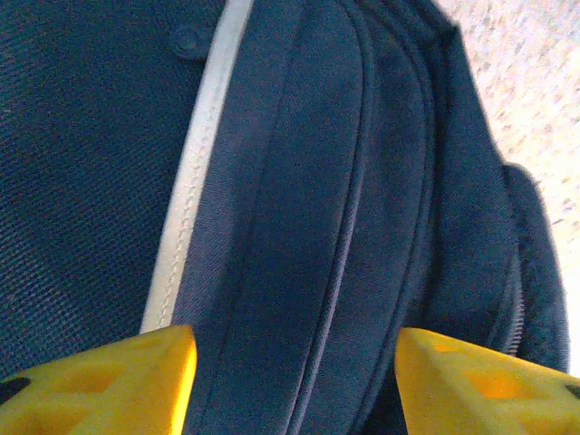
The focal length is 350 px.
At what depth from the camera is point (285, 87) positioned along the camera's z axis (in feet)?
0.417

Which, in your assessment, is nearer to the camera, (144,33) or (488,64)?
(144,33)

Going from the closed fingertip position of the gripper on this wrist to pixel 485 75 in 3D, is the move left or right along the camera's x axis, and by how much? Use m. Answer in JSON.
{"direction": "right", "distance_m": 0.104}

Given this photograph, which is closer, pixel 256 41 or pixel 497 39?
pixel 256 41

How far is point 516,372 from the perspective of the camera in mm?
68

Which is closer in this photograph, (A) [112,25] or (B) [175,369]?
(B) [175,369]

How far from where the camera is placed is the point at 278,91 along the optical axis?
127 millimetres

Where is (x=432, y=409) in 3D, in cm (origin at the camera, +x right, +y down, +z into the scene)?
(2.9, 3.9, 7.1)

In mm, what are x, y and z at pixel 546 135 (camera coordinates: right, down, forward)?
(136, -43, 185)

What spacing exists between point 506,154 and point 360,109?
0.108 m

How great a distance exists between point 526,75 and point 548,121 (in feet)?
0.090

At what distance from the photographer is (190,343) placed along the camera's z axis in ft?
0.297

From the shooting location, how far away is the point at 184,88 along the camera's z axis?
130 millimetres

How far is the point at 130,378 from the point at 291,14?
12.4 cm

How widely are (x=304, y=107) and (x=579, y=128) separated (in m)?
0.158

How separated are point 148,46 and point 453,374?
14.1 cm

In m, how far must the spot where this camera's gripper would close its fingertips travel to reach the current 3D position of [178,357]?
0.030

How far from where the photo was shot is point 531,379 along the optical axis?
0.213ft

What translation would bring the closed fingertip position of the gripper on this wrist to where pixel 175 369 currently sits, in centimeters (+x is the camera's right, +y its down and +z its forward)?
(-2.8, 0.1, -1.3)

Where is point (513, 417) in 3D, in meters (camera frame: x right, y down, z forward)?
(0.036, 0.032, 0.056)

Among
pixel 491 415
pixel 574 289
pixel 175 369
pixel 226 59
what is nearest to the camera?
pixel 491 415

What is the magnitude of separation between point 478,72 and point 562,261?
109 millimetres

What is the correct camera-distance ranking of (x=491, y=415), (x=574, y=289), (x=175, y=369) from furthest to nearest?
1. (x=574, y=289)
2. (x=175, y=369)
3. (x=491, y=415)

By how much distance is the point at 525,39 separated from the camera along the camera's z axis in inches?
7.36

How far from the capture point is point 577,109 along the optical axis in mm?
184

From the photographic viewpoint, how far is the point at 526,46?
0.187m

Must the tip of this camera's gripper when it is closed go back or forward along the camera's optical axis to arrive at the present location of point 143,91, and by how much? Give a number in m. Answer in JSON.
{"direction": "forward", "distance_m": 0.036}
